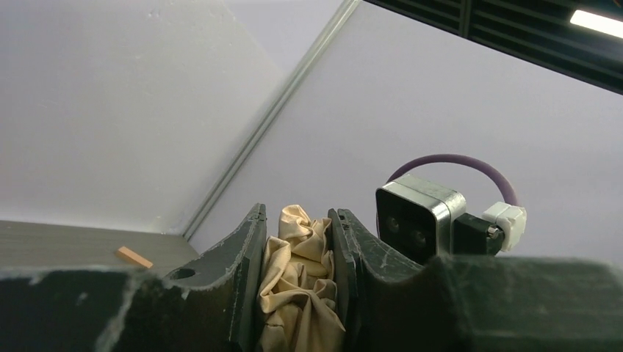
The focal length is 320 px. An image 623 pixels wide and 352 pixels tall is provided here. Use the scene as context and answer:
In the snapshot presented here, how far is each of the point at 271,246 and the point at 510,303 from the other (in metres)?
0.089

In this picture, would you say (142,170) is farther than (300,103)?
No

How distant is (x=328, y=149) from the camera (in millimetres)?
910

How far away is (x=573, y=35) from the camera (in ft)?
6.863

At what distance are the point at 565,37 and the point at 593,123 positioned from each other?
203.2 cm

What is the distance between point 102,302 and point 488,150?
2.792ft

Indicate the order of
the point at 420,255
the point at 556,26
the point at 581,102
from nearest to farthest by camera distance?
the point at 420,255 → the point at 581,102 → the point at 556,26

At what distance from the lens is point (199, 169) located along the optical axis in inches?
35.69

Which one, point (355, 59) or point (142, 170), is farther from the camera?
point (355, 59)

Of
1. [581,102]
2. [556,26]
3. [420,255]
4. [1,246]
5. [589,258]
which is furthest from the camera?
[556,26]

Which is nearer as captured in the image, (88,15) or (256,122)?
(88,15)

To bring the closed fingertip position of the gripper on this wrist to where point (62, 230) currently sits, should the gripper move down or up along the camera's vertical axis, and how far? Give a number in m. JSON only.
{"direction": "down", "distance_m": 0.091}

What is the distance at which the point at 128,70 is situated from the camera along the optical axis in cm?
61.4

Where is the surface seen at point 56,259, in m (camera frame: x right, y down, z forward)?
(-0.451, 0.147, 0.556)

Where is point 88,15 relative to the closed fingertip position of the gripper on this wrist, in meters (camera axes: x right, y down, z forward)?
(-0.367, -0.286, 0.371)

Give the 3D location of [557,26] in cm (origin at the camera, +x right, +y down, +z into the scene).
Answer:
(167.1, -102.2, 212.5)

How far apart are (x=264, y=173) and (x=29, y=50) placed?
23.41 inches

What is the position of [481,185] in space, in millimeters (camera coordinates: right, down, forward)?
(399, 20, 739)

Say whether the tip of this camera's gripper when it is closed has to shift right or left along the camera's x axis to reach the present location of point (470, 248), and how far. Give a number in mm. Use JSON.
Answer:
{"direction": "right", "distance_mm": 78}

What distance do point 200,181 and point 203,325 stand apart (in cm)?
94.0

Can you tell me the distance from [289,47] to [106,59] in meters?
0.493

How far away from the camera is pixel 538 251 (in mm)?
673

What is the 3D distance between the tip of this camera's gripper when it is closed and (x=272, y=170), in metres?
0.820

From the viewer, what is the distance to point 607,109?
679 millimetres

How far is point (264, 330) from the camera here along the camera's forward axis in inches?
3.53

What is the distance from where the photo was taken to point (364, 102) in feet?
2.962

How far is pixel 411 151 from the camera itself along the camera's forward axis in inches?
32.38
